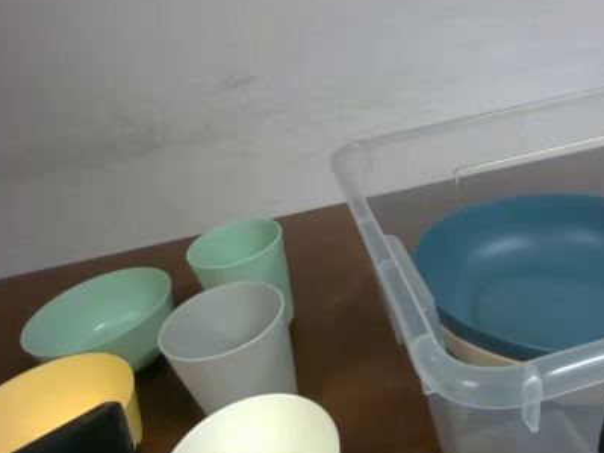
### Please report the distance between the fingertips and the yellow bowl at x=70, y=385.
About 32.7 cm straight-line.

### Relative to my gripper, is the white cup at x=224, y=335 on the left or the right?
left

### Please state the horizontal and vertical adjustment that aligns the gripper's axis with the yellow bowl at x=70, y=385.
Go 21.1 cm to the left and 16.0 cm down.

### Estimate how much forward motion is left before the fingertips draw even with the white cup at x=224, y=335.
Roughly 20.2 cm.

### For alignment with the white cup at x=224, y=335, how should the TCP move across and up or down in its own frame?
To center the white cup at x=224, y=335 on the tool axis, the gripper moves 10.0 cm to the left and 12.4 cm down.

